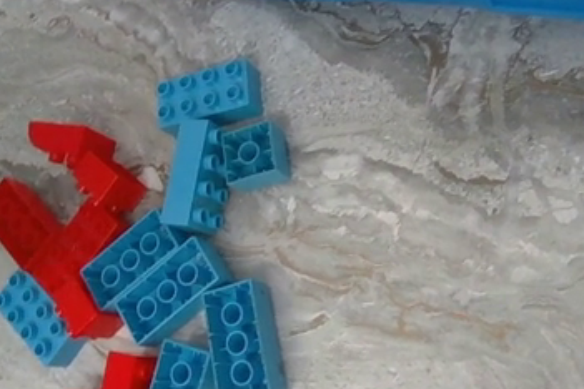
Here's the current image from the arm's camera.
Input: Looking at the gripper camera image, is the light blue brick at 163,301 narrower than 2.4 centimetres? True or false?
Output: False.
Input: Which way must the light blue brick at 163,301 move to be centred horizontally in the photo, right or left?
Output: Right.
